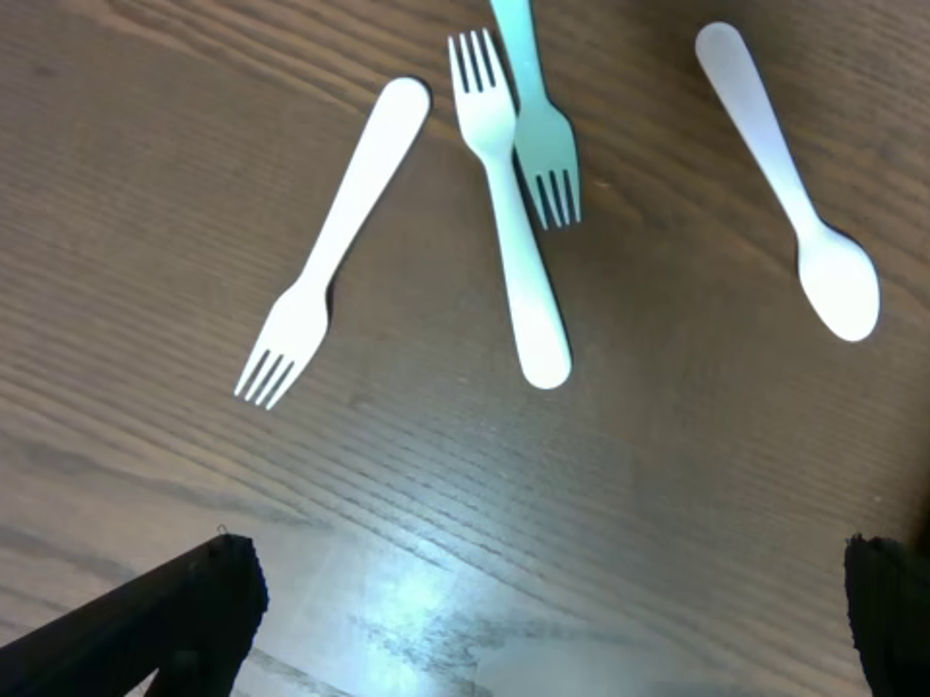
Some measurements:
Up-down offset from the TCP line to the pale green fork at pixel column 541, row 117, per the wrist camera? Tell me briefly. Jog 4.2 centimetres up.
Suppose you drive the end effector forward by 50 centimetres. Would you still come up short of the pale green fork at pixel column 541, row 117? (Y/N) N
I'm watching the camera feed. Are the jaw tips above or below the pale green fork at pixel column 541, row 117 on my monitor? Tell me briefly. In the photo, the jaw tips are below the pale green fork at pixel column 541, row 117.
